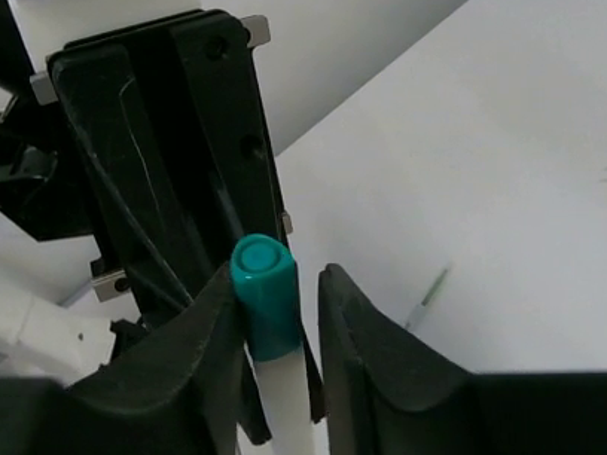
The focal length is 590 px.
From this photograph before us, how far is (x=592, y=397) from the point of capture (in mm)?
35

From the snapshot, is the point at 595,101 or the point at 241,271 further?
the point at 595,101

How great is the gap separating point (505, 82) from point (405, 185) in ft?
0.558

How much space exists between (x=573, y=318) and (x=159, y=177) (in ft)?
1.467

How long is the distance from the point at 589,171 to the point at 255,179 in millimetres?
490

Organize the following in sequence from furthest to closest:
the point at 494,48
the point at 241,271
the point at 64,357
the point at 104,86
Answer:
the point at 494,48 > the point at 64,357 > the point at 104,86 > the point at 241,271

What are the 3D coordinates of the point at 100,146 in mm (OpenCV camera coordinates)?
(-61, -24, 173)

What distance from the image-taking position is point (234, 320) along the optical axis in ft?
0.376

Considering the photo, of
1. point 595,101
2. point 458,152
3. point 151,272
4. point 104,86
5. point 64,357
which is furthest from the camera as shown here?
point 458,152

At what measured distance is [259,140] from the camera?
186mm

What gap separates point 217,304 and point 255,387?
0.051 m

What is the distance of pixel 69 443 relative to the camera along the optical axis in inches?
1.52

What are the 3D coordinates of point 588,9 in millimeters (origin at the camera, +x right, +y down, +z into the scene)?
(333, -255, 670)

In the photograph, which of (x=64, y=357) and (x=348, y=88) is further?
(x=348, y=88)

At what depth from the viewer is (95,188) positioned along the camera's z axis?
0.189m

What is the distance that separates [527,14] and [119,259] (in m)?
0.680

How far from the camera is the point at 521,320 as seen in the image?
1.768 feet

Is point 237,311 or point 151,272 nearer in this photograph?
point 237,311

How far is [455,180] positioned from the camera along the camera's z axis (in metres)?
0.657

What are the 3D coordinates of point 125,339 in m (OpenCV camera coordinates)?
(-0.181, 0.113, 0.597)

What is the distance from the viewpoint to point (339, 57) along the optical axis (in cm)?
87.9

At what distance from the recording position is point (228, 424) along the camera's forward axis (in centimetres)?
9.9

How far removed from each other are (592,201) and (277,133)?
50.6 centimetres
